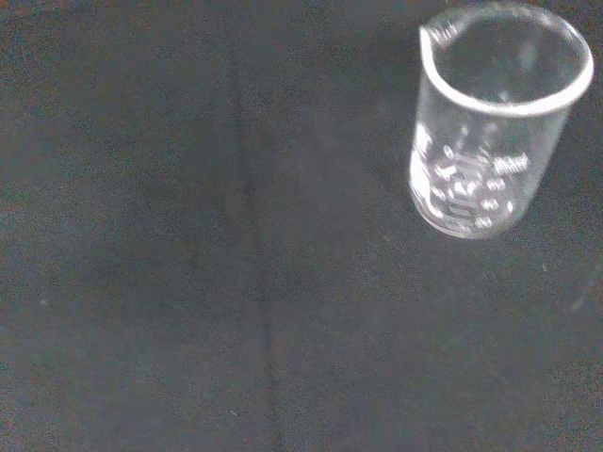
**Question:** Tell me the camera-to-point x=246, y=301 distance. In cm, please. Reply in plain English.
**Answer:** Close to 24.3 cm.

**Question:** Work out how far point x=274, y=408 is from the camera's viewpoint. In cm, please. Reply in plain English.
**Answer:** Approximately 21.7 cm.

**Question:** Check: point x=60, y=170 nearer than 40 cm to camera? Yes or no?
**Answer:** yes

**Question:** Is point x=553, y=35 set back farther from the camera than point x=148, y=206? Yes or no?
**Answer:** no

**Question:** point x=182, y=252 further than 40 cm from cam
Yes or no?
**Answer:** no

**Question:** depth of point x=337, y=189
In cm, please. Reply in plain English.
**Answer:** Estimated at 27.2 cm.

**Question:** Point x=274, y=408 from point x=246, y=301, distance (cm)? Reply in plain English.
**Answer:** About 4.7 cm, straight-line.

